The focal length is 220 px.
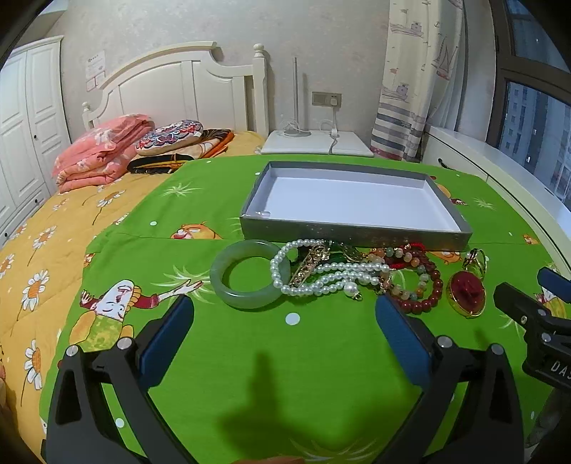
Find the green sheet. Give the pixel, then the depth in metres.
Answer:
(285, 374), 0.143 metres

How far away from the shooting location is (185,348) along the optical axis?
0.516ft

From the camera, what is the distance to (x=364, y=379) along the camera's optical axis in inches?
5.26

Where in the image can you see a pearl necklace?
(334,276)

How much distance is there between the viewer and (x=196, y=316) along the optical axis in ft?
0.597

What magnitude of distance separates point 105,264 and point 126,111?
5.140 feet

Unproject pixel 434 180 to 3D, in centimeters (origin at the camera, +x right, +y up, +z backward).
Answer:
(32.5, 11.8, -38.6)

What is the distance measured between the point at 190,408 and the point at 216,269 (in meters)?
0.133

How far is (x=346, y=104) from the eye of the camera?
3.690 feet

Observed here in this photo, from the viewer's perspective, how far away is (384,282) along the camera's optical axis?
0.183m

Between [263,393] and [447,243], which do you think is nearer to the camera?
[263,393]

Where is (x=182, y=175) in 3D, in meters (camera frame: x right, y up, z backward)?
(-0.217, 0.127, -0.420)

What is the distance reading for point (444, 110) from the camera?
63.0 cm

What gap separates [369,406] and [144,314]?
0.715ft

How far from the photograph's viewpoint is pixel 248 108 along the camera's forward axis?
45.90 inches

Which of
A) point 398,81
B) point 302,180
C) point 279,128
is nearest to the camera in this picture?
point 302,180

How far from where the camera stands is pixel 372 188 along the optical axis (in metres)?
0.343

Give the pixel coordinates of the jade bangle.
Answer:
(250, 278)

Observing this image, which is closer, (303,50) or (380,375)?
(380,375)

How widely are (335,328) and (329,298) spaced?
0.032 m
